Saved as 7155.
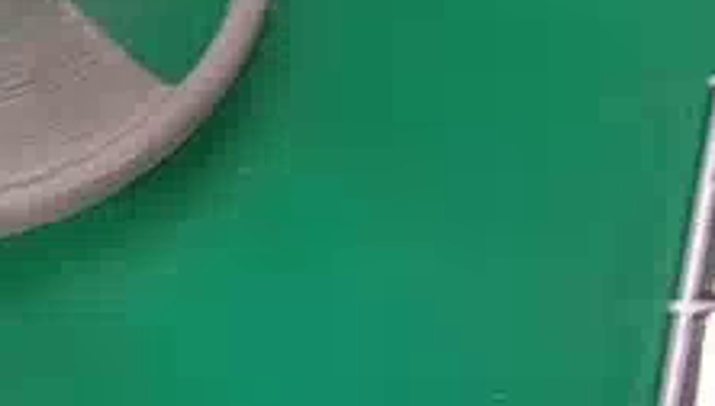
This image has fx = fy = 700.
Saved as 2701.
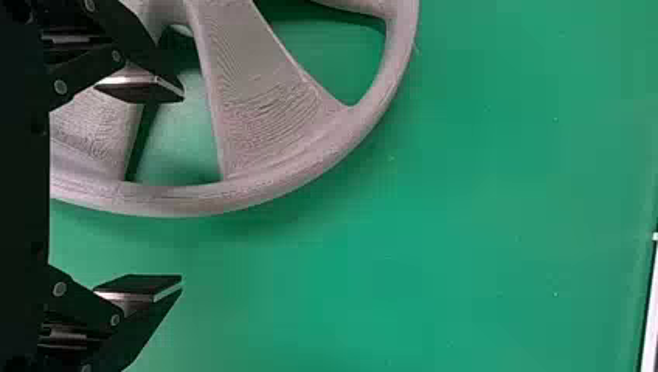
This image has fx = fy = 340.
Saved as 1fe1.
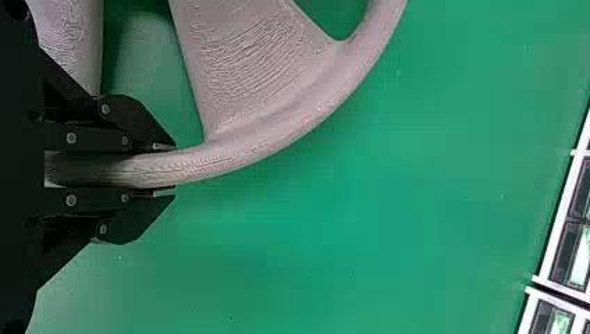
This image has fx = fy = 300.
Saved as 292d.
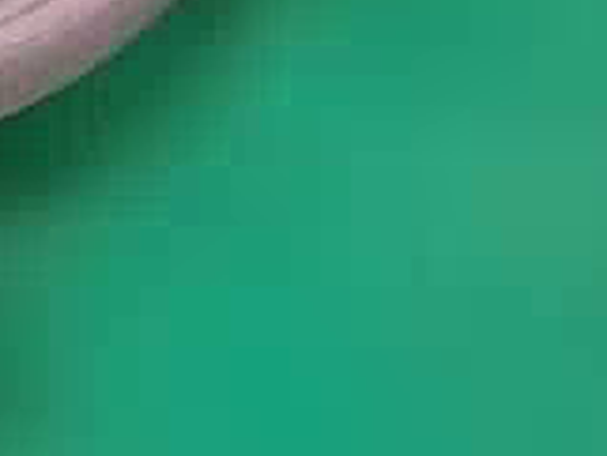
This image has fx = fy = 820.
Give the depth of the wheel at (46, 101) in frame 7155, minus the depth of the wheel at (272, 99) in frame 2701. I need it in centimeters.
6.0 centimetres

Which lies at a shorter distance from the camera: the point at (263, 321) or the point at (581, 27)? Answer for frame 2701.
the point at (263, 321)

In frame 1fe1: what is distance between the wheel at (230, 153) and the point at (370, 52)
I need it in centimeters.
8.6 centimetres

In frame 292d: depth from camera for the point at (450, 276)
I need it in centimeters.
28.7 centimetres

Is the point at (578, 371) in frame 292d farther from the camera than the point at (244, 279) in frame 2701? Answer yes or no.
yes

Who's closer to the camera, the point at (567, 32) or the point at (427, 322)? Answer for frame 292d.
the point at (427, 322)

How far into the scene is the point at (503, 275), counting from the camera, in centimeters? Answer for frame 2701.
27.3 centimetres

